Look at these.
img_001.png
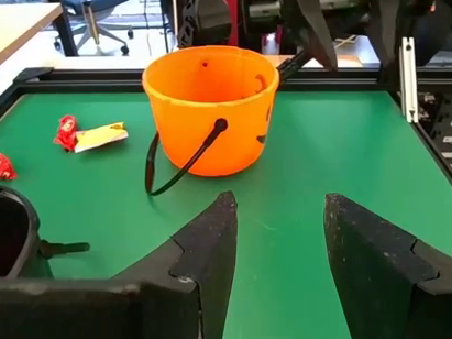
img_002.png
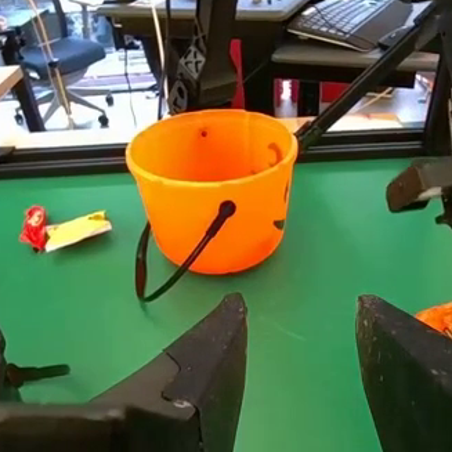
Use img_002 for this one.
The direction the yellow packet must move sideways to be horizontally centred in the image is right.
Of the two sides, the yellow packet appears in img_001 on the left.
